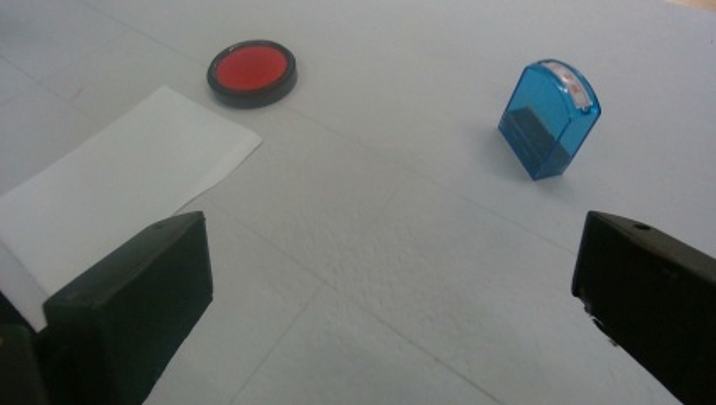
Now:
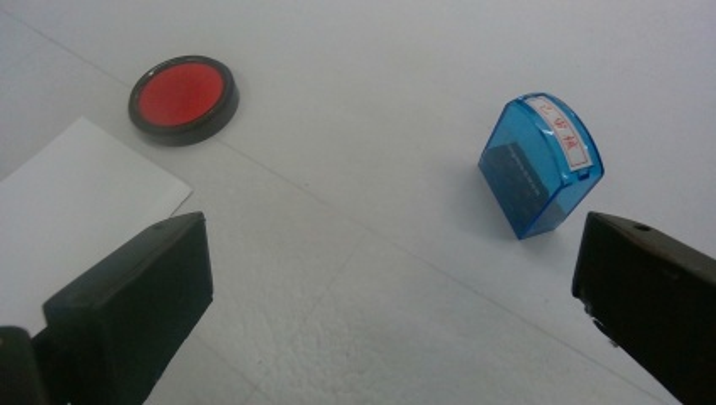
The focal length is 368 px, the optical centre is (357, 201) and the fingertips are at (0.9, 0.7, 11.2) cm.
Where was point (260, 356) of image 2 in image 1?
[328, 260]
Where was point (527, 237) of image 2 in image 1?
[540, 178]
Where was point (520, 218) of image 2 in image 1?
[534, 161]
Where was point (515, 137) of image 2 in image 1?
[530, 98]
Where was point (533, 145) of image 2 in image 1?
[545, 100]
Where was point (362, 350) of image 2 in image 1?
[411, 256]
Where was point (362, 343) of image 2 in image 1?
[411, 251]
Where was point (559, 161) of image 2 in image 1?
[568, 104]
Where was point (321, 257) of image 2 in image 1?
[374, 190]
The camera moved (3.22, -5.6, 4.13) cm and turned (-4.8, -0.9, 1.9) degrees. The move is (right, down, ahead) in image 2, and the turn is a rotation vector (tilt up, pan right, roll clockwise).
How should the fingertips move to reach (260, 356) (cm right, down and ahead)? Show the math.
Match in image 1: (328, 260)
Lens distortion: small
With the camera's turn undone = (328, 260) rotated by (4.8, 0.9, -1.9) degrees = (336, 230)
Disparity in y = 230 − 356 = -126 px
Pixels from centre = 230 − 201 = 29 px
Depth = (focal length × move down − pixels from centre × move ahead) ÷ disparity = (368 × (-5.6) − 29 × 4.13) ÷ (-126) = (-2060.8 − 119.77) ÷ (-126) = -2180.57 ÷ (-126) = 17.3 cm
Right of the camera = (x − centre x) × depth ÷ focal length = (260 − 357) × 17.3 ÷ 368 = -4.6 cm
Down from the camera = (y − centre y) × depth ÷ focal length = (356 − 201) × 17.3 ÷ 368 = 7.3 cm
From the fingertips = (right, down, depth) − fingertips = (-4.6, 7.3, 17.3) − (0.9, 0.7, 11.2) = (-5.5, 6.6, 6.1) cm
Would closing now pinch that exact spot? no
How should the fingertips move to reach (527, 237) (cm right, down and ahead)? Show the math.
Match in image 1: (540, 178)
Lens distortion: small
With the camera's turn undone = (540, 178) rotated by (4.8, 0.9, -1.9) degrees = (548, 140)
Disparity in y = 140 − 237 = -97 px
Pixels from centre = 140 − 201 = -61 px
Depth = (focal length × move down − pixels from centre × move ahead) ÷ disparity = (368 × (-5.6) − (-61) × 4.13) ÷ (-97) = (-2060.8 − (-251.93)) ÷ (-97) = -1808.87 ÷ (-97) = 18.6 cm
Right of the camera = (x − centre x) × depth ÷ focal length = (527 − 357) × 18.6 ÷ 368 = 8.6 cm
Down from the camera = (y − centre y) × depth ÷ focal length = (237 − 201) × 18.6 ÷ 368 = 1.8 cm
From the fingertips = (right, down, depth) − fingertips = (8.6, 1.8, 18.6) − (0.9, 0.7, 11.2) = (7.7, 1.1, 7.4) cm
Would closing now pinch that exact spot? no
